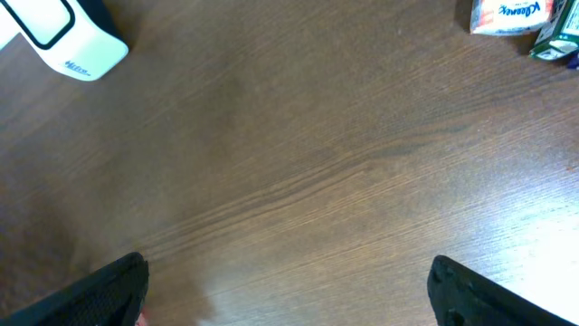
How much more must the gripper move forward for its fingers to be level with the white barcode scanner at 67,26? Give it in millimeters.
approximately 306 mm
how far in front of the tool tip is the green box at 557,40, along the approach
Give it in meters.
approximately 0.180 m
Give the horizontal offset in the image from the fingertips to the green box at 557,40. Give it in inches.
8.4 in right
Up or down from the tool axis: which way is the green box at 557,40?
up
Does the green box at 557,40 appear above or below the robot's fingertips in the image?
above
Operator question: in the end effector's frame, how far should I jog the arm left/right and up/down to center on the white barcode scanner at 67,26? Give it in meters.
0.262 m left; 0.074 m up
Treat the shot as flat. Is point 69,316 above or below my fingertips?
below
